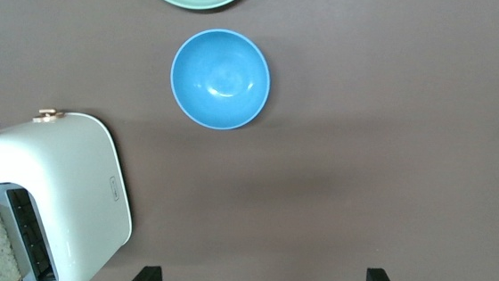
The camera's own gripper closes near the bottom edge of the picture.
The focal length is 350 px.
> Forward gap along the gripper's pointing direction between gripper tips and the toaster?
24.6 cm more.
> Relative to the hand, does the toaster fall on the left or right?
Left, I think.
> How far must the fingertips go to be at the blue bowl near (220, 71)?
39.4 cm, roughly.
